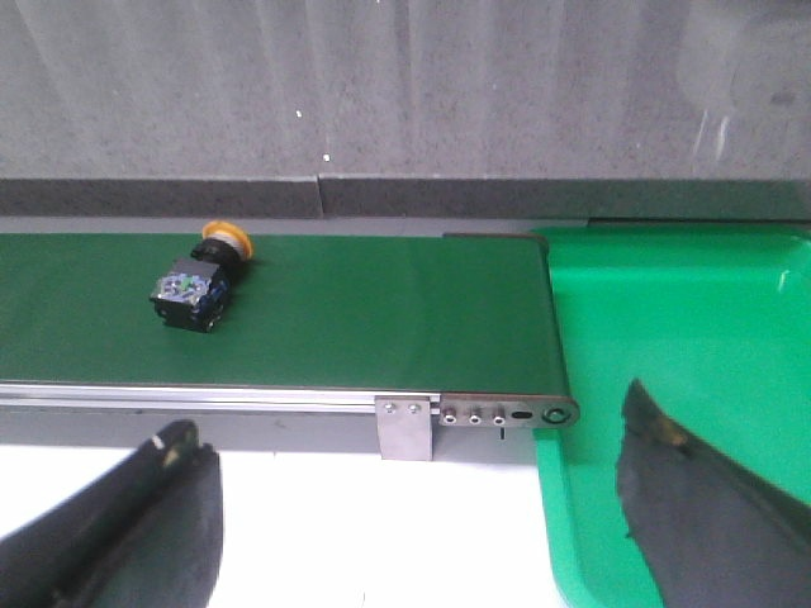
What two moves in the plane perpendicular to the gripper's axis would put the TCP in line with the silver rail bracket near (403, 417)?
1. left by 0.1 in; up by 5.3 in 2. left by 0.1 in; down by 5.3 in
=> 2. left by 0.1 in; down by 5.3 in
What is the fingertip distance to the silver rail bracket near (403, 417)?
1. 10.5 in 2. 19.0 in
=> 1. 10.5 in
